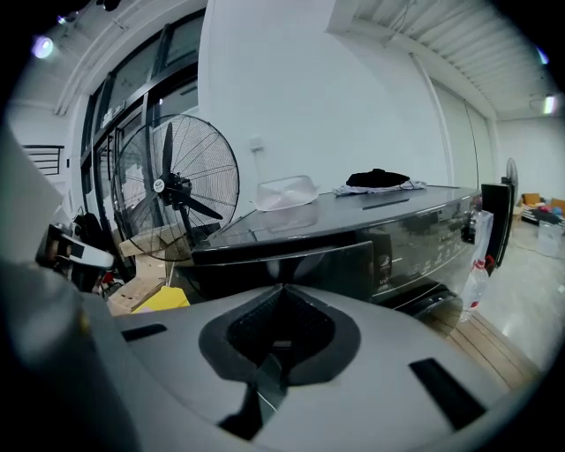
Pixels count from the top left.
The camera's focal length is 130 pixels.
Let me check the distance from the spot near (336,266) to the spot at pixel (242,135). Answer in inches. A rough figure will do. 39 in.
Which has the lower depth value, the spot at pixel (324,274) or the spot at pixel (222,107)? The spot at pixel (324,274).
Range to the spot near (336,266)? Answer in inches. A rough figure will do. 4 in.
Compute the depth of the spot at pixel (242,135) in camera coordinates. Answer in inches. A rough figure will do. 31 in.
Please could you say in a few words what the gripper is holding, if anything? Nothing, as far as can be seen.
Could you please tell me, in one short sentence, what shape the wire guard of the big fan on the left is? The fan's wire guard is round.
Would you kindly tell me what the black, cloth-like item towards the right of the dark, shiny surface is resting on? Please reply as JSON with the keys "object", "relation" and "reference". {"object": "black cloth-like item", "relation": "on", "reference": "light-coloured patterned cloth-like item"}
